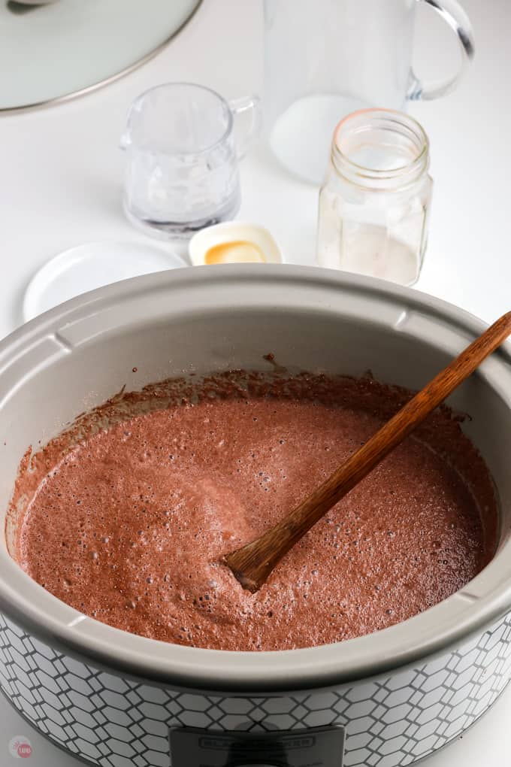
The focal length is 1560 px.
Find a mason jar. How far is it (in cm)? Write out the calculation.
Location: (376, 196)
Opposite edges: (372, 276), (382, 109)
Span in pixels = sqrt((382 - 372)**2 + (276 - 109)**2) = 167 px
Real span ~ 12.4 cm
Distance from the camera = focal length * real span / span in pixels = 1560 * 12.4 / 167 = 115.8 cm
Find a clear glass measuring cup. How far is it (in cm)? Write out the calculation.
Location: (184, 158)
Opposite edges: (161, 236), (204, 87)
Span in pixels = sqrt((204 - 161)**2 + (236 - 87)**2) = 155 px
Real span ~ 12.0 cm
Distance from the camera = focal length * real span / span in pixels = 1560 * 12.0 / 155 = 120.8 cm
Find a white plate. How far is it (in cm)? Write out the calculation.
Location: (92, 271)
Opposite edges: (25, 295), (174, 253)
Span in pixels = sqrt((174 - 25)**2 + (295 - 253)**2) = 155 px
Real span ~ 11.9 cm
Distance from the camera = focal length * real span / span in pixels = 1560 * 11.9 / 155 = 119.8 cm
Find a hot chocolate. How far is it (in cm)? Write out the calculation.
Location: (234, 488)
Opposite edges: (20, 519), (495, 510)
Span in pixels = sqrt((495 - 20)**2 + (519 - 510)**2) = 475 px
Real span ~ 29.5 cm
Distance from the camera = focal length * real span / span in pixels = 1560 * 29.5 / 475 = 96.9 cm
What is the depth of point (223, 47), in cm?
135.6
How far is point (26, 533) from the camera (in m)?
0.96
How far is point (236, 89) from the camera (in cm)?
132.0
